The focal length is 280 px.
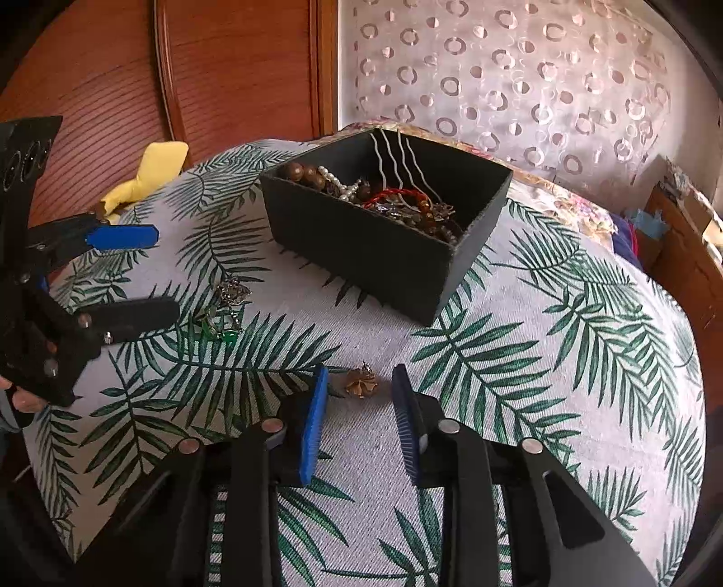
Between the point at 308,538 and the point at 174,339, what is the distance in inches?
5.17

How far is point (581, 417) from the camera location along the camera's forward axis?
4.23 inches

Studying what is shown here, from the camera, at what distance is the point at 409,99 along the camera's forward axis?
1.58 m

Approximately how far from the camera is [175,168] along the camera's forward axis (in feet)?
1.55

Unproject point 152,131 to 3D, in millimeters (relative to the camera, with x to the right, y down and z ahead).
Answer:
(-628, -522, 534)

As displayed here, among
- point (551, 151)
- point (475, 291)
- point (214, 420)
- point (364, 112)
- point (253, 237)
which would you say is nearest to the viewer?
point (214, 420)

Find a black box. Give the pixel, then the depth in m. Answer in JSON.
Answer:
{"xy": [380, 244], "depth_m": 0.127}

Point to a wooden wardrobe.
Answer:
(181, 68)

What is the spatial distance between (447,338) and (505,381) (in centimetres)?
4.0

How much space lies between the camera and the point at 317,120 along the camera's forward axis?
43.62 inches

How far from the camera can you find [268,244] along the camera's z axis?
0.637 ft

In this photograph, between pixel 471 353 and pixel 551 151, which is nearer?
pixel 471 353

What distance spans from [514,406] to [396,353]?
0.07m

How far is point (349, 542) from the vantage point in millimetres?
81

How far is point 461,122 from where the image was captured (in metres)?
1.53

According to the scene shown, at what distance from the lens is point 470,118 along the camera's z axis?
1.48 meters

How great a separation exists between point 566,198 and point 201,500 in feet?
4.39

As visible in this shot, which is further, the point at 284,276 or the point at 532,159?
the point at 532,159

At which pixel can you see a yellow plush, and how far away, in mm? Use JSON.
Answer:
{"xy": [149, 172], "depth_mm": 415}

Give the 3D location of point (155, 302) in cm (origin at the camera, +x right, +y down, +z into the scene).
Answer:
(-9.3, -0.1, 10.1)
